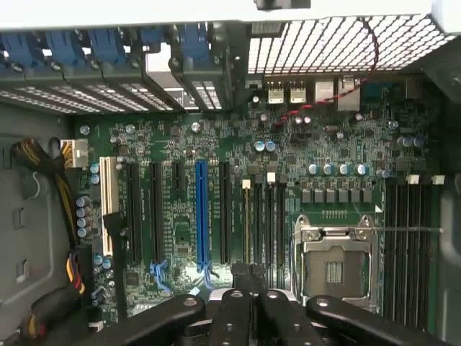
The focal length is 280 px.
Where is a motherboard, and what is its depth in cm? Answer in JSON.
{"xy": [215, 191], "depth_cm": 25.2}
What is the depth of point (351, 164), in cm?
24.6
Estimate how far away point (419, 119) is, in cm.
24.2
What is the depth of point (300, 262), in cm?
25.0
